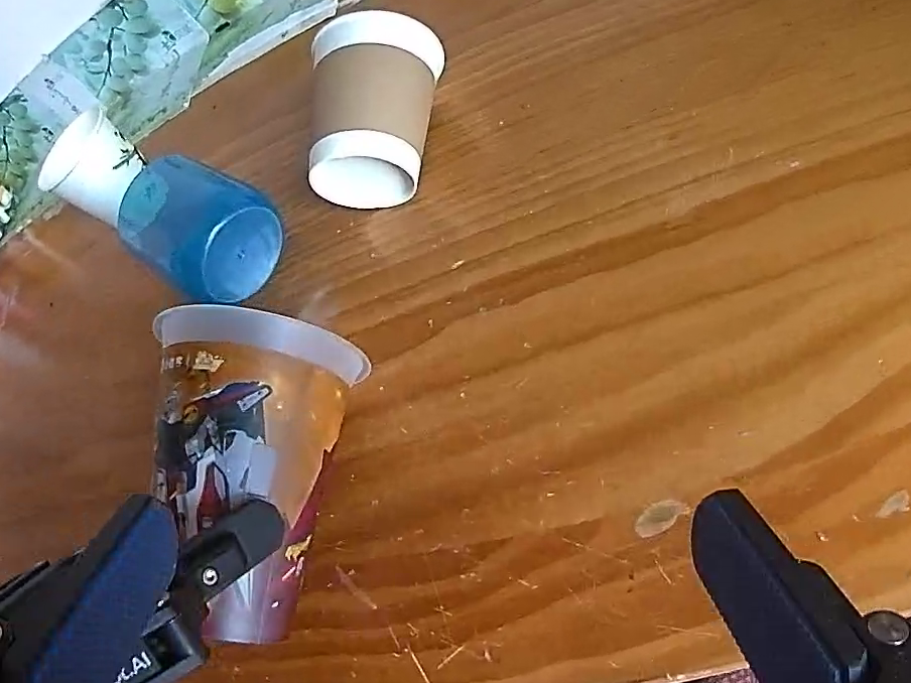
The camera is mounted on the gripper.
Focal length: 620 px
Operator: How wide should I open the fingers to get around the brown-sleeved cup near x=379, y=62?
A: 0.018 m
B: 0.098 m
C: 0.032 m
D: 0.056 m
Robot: D
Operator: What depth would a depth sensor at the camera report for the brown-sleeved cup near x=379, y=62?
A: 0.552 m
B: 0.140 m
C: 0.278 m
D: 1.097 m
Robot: C
